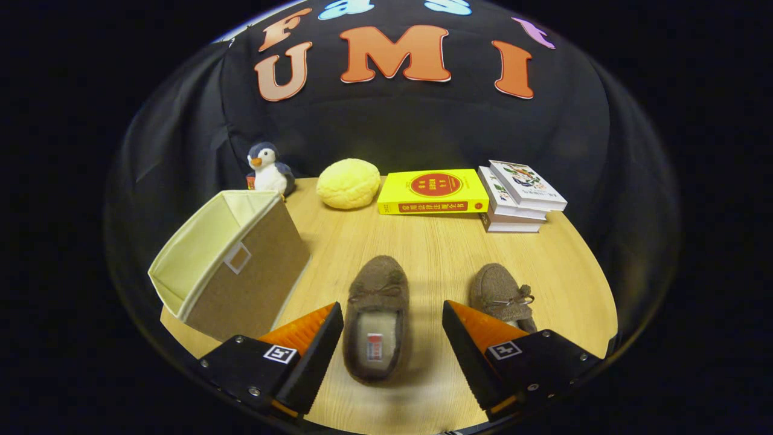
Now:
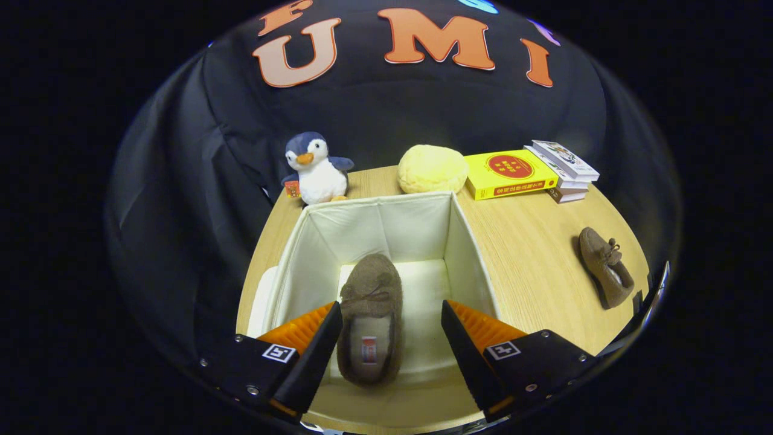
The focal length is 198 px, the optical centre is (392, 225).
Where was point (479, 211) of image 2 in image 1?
[375, 224]
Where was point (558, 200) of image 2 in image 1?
[487, 229]
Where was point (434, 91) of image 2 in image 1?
[387, 109]
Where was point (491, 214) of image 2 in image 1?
[386, 229]
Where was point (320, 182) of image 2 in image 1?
[265, 180]
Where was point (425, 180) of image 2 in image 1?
[325, 187]
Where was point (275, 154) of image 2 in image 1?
hidden
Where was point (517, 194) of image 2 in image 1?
[432, 215]
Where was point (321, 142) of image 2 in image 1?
[270, 151]
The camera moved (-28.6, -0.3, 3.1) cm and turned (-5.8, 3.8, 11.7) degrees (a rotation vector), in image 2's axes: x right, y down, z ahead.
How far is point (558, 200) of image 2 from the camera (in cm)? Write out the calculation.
Match in image 1: (487, 229)
Lens distortion: too large to triangulate
Estimated depth ≈ 41.7 cm
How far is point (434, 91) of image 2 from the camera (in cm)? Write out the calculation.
Match in image 1: (387, 109)
Lens distortion: too large to triangulate
Estimated depth ≈ 48.7 cm
